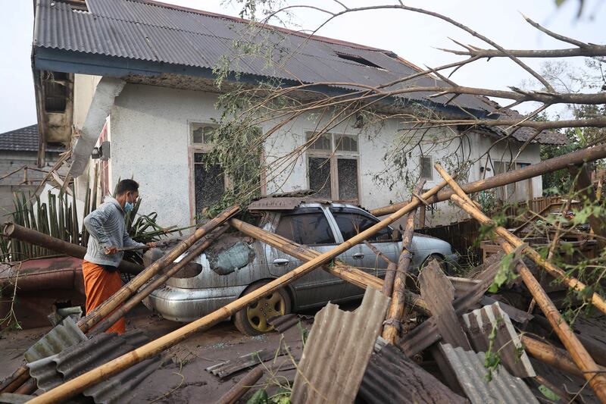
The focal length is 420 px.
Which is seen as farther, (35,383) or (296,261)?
(296,261)

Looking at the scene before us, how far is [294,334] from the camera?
4.50 meters

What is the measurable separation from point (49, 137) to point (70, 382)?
13.8 metres

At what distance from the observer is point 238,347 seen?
184 inches

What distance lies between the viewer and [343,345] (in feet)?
8.95

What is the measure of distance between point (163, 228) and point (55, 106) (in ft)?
22.9

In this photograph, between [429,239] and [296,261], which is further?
[429,239]

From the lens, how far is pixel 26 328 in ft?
18.9

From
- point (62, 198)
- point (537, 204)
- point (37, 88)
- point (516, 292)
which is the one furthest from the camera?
point (537, 204)

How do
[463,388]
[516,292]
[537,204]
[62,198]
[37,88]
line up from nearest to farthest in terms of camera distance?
[463,388] → [516,292] → [62,198] → [37,88] → [537,204]

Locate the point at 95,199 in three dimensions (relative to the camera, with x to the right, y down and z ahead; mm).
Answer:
(-3284, -36, 6648)

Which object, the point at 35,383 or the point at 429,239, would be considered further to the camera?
the point at 429,239

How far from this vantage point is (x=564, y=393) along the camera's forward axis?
9.87ft

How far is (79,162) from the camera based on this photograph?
9.17 metres

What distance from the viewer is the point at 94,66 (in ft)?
22.1

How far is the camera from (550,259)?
2.21m

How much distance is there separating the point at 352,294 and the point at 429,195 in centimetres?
220

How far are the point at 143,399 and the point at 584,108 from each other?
11.8 m

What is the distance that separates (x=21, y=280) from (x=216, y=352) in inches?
109

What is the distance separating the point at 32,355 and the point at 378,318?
256 centimetres

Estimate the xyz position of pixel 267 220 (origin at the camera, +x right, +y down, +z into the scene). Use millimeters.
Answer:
(-472, 248, 5520)

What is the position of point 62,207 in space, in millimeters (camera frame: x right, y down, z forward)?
(-3571, 79, 6250)

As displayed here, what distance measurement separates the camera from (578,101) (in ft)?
10.5
